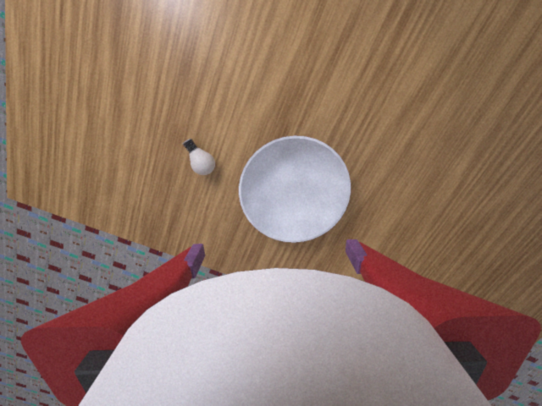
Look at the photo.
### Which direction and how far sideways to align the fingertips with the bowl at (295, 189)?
1.4 inches right to line up with the bowl at (295, 189).

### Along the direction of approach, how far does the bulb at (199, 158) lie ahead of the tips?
Roughly 8.5 inches ahead of the tips.

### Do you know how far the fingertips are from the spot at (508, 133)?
I estimate 16.3 inches.

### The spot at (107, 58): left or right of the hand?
Left.

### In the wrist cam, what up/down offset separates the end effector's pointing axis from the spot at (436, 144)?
About 0.8 inches up.

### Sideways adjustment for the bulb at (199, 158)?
Approximately 4.0 inches left.

